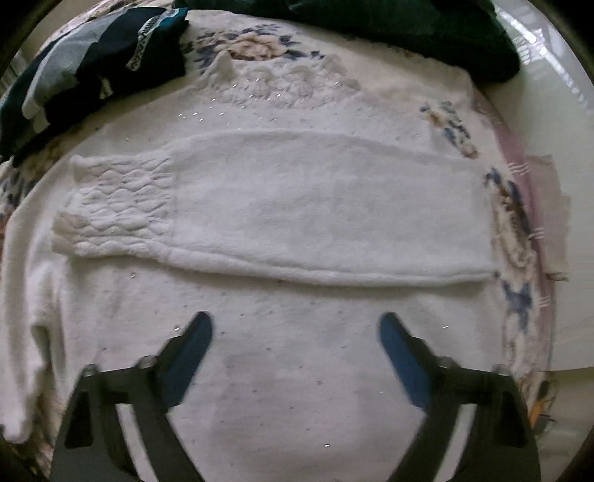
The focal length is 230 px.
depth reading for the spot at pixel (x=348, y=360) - 0.155 metres
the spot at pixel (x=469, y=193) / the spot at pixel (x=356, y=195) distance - 0.177 metres
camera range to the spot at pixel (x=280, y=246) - 0.154 metres
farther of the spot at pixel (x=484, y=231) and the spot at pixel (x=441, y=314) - The spot at pixel (x=484, y=231)
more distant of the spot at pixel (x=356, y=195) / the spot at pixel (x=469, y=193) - The spot at pixel (x=469, y=193)
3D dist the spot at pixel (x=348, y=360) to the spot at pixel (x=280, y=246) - 0.099 metres
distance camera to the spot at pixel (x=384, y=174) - 0.195 metres
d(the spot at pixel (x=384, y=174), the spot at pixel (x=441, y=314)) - 0.146 metres
